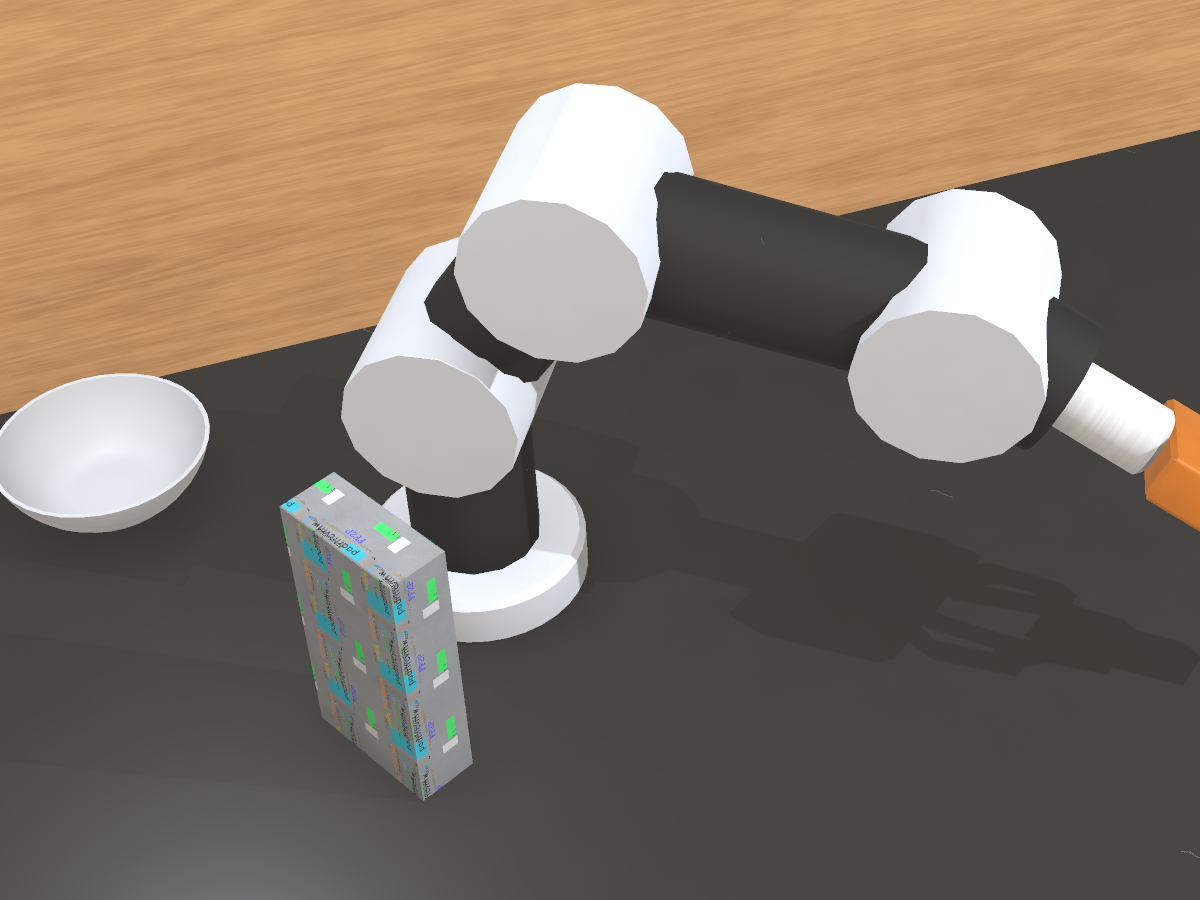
Depth-wise, how much farther is the bowl near <102, 451> than the box near <379, 633>? -> ~31.8 centimeters
please estimate depth for the spot at pixel <701, 64> -> ~161.5 centimeters
Need depth of the spot at pixel <457, 377> from the camera. -> ~114.4 centimeters
